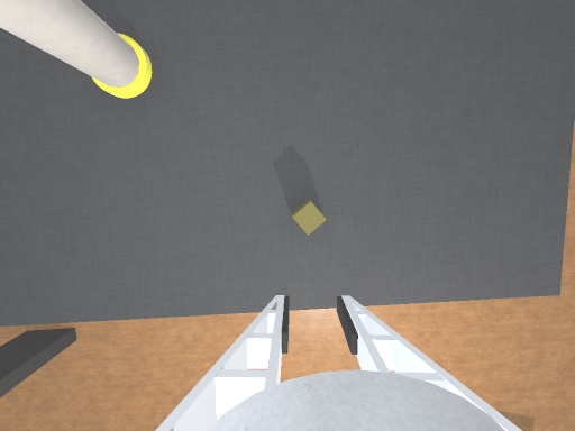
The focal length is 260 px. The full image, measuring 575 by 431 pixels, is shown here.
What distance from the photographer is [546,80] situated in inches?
17.04

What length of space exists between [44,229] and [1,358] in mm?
1210

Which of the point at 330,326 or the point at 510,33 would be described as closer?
the point at 510,33

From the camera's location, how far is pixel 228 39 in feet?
1.364

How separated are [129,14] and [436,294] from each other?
2.292ft

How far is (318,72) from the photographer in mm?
424

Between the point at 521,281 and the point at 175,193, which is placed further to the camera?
the point at 521,281

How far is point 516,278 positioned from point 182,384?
1.567 metres

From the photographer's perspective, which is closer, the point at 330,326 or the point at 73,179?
the point at 73,179

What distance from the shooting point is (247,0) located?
1.344 feet

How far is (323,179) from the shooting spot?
1.461 ft

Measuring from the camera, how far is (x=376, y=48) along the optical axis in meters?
0.422

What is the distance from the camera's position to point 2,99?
0.420 meters

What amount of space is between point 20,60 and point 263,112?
1.289ft

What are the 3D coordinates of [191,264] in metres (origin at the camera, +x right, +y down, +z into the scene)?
(-0.170, 0.086, 0.459)

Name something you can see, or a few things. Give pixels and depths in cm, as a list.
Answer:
- block (308, 217): 41.2 cm

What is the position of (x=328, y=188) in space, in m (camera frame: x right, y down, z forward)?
(0.071, -0.047, 0.447)

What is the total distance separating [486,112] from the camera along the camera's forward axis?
1.434 feet
